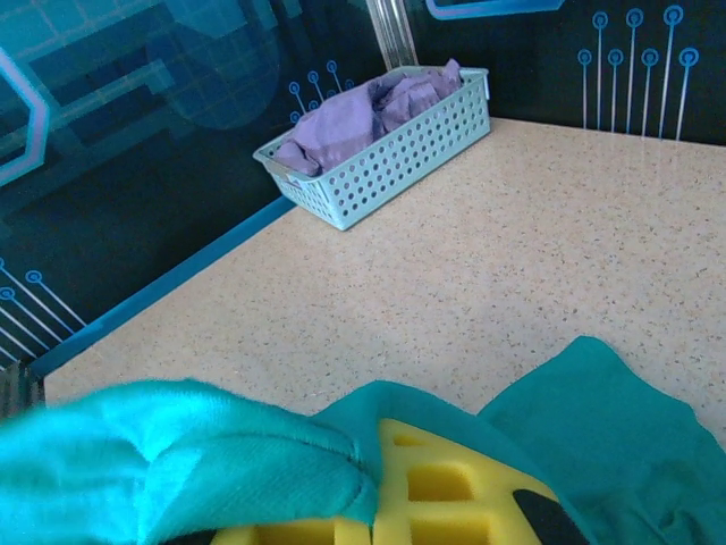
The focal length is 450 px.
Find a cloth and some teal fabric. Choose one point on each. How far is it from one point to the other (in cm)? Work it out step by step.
Cloth: at (359, 116), depth: about 58.1 cm
Teal fabric: at (643, 485), depth: about 24.7 cm
Gap in the image plane: about 36.6 cm
Depth gap = 58.1 - 24.7 = 33.4 cm
Total distance = sqrt(gap in the image plane^2 + depth gap^2) = sqrt(36.6^2 + 33.4^2) = 49.5 cm
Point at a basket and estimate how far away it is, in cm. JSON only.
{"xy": [342, 195], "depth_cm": 53.4}
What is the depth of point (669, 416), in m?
0.272
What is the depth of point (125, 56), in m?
0.545
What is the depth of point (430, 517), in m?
0.058
